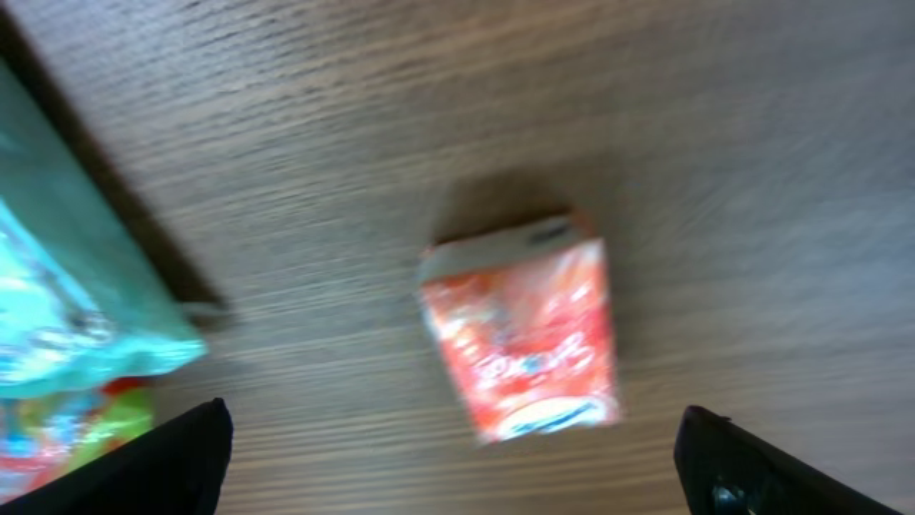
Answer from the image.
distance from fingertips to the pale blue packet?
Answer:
0.130 m
